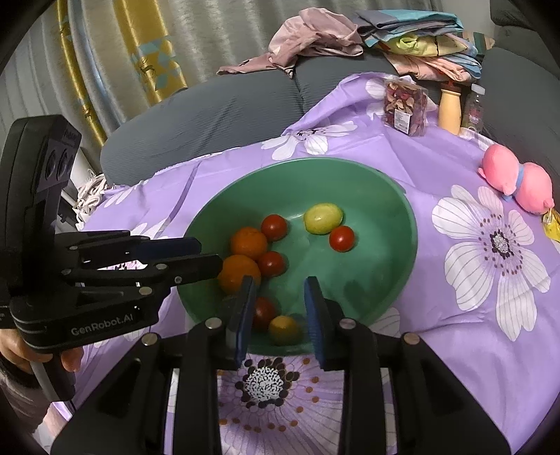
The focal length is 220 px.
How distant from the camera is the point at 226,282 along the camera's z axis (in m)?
0.195

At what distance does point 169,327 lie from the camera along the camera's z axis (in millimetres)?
193

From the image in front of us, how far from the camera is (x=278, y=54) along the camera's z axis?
43.1cm

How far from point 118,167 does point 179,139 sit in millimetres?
292

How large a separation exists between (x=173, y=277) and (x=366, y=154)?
34.6 cm

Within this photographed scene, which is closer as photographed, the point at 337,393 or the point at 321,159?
the point at 337,393

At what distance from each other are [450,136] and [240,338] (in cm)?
58.4

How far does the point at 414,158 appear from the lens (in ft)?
1.061

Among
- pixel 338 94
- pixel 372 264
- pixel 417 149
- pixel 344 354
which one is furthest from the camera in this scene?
pixel 338 94

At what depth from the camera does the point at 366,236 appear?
22.2 centimetres

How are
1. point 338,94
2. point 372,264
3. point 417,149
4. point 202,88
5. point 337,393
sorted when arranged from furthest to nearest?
point 202,88 → point 338,94 → point 417,149 → point 372,264 → point 337,393

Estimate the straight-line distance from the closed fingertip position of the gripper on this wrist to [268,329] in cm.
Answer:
5.9

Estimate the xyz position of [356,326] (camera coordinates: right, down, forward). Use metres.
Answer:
(0.030, 0.038, 0.075)

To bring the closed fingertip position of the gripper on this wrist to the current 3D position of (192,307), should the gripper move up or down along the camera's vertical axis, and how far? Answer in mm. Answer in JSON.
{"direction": "down", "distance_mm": 20}

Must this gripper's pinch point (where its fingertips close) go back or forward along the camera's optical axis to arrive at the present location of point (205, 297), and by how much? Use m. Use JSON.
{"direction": "forward", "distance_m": 0.041}

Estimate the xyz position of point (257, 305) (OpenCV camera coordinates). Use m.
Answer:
(-0.021, 0.068, 0.183)

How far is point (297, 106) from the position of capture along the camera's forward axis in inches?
19.75

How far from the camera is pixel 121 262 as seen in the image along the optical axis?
12.9 cm

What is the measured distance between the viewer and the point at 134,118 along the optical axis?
56.4 cm

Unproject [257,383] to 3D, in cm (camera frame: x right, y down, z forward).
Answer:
(-1.9, 12.9, 14.5)

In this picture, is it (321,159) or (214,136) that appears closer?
(321,159)

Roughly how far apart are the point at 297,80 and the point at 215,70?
56.4cm

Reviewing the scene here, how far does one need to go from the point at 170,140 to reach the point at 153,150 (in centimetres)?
7.4

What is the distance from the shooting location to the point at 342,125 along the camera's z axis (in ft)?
1.560

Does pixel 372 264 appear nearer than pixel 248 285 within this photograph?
No

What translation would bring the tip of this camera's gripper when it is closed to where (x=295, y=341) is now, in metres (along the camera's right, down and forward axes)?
(0.010, 0.051, 0.023)

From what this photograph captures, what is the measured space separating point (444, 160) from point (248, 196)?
0.375m
